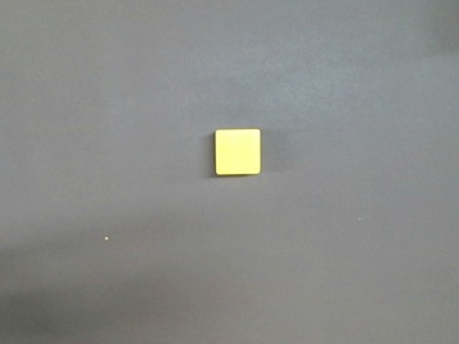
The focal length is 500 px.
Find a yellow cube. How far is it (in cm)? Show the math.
Position in the image: (237, 143)
Edge pixels: (215, 152), (260, 152)
Apparent size = 260 − 215 = 45 px
True size ≈ 5.0 cm
Depth = focal length × true size ÷ apparent size = 500 × 5.0 ÷ 45 = 55.6 cm
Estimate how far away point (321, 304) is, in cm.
61.9
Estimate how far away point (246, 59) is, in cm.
58.0
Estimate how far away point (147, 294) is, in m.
0.63
